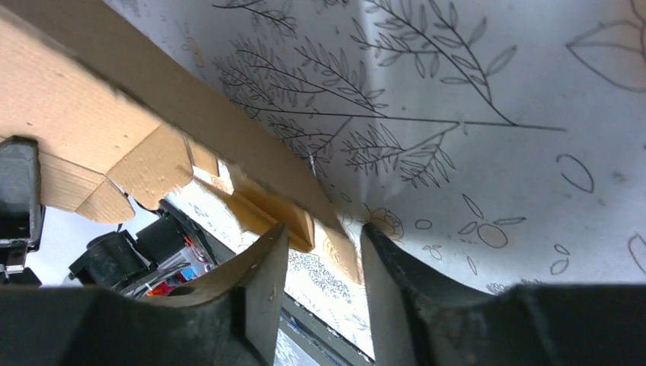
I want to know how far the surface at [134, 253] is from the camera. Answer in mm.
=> 485mm
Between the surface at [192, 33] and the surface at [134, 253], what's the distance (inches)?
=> 16.6in
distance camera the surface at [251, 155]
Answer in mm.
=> 134mm
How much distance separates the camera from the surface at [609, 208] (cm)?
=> 7.4cm
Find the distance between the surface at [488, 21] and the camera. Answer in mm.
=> 71mm
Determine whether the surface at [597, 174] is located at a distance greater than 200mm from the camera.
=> no
